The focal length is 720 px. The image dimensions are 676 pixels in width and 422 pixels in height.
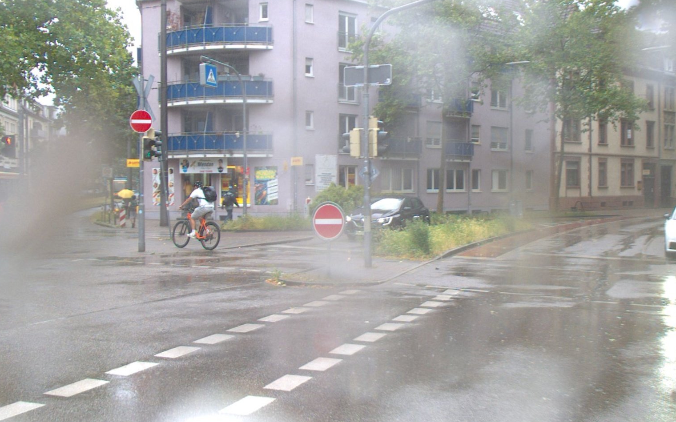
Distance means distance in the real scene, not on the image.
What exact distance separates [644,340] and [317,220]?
21.7 ft

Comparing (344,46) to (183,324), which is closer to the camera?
(183,324)

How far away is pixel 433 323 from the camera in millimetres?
12817

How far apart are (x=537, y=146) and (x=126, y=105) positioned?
38196 mm

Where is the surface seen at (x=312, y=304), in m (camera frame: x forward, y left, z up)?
(12.84, 0.45, -1.58)

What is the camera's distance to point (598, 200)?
187 ft

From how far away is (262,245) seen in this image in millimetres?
12925

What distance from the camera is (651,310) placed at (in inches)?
390

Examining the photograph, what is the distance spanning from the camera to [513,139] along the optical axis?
5016cm

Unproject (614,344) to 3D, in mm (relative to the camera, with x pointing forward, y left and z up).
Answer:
(7556, -2957, -1363)

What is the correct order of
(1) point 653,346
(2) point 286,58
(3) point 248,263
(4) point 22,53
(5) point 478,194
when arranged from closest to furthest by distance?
(1) point 653,346, (3) point 248,263, (4) point 22,53, (2) point 286,58, (5) point 478,194

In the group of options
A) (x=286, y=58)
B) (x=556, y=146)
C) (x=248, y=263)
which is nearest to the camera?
(x=248, y=263)

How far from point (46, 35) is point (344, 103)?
17164 millimetres

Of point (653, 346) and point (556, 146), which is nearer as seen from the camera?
point (653, 346)

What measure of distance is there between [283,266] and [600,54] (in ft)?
116

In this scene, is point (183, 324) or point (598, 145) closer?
point (183, 324)

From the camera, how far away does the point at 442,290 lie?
1272 centimetres

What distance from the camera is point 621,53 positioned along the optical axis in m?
43.6

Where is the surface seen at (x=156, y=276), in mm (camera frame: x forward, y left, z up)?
(19812, 4912, -1698)

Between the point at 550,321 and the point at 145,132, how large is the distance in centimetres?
1369

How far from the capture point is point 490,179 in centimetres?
4860

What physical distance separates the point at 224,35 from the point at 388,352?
2891 cm

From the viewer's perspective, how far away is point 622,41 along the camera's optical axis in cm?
4256
